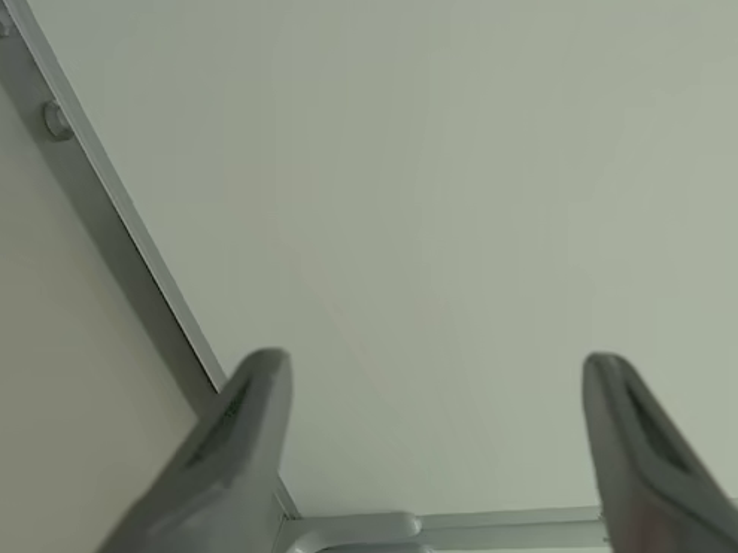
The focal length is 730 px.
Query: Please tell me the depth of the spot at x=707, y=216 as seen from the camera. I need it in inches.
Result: About 24.1 in from the camera.
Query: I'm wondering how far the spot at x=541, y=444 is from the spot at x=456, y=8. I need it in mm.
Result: Looks like 482 mm.
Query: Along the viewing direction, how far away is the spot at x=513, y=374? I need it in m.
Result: Somewhere near 0.753 m.
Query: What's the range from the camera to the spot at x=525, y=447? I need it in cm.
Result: Depth: 81.1 cm.
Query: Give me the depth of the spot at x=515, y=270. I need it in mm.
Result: 682 mm, roughly.
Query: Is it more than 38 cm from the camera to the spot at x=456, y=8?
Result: Yes.
